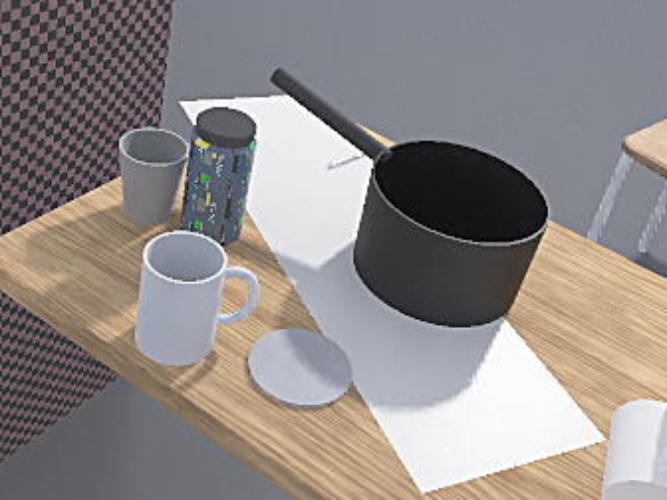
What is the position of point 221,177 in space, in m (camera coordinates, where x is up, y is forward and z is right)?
(0.076, 0.967, -0.118)

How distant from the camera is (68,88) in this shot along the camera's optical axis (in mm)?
1328

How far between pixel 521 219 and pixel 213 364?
0.406 meters

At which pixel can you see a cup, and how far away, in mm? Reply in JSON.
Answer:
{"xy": [151, 181], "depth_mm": 993}

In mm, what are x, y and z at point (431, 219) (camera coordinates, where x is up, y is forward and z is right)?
(39, 1149, 121)

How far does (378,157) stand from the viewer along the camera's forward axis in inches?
40.42

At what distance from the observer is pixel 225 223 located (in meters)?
1.007

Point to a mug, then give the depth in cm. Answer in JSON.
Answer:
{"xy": [185, 306], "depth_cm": 83.5}

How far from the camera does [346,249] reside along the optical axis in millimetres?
1076

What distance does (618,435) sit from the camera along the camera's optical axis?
2.559 feet

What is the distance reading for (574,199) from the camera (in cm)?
278.2

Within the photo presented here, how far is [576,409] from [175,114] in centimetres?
200.4

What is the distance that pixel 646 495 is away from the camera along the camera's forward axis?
74.1cm

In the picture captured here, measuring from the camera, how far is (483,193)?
3.640 ft

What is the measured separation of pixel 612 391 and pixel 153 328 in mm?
474

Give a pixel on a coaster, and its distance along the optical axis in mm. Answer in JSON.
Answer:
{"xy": [300, 368], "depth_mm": 903}
